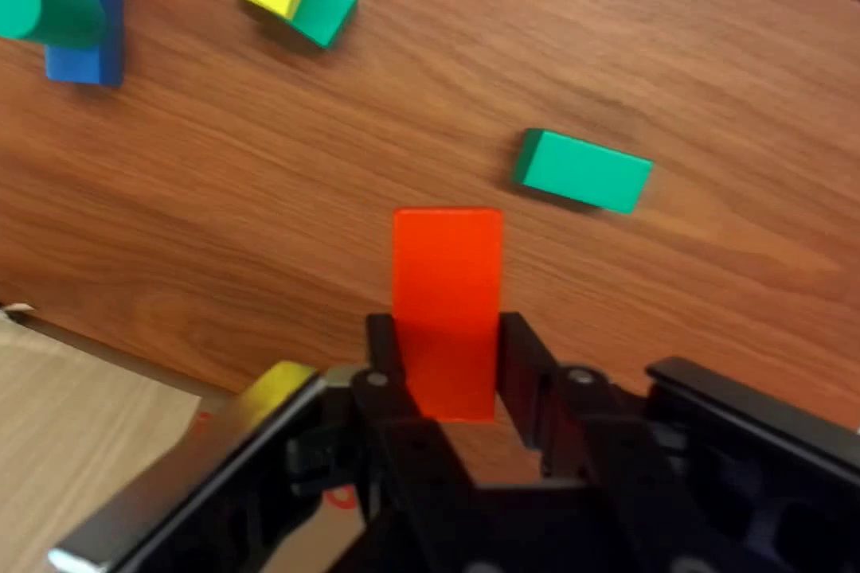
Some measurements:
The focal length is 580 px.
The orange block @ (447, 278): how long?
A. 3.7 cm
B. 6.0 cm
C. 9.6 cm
B.
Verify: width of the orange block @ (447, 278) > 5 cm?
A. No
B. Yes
A.
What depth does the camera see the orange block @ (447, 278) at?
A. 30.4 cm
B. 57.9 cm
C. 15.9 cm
C.
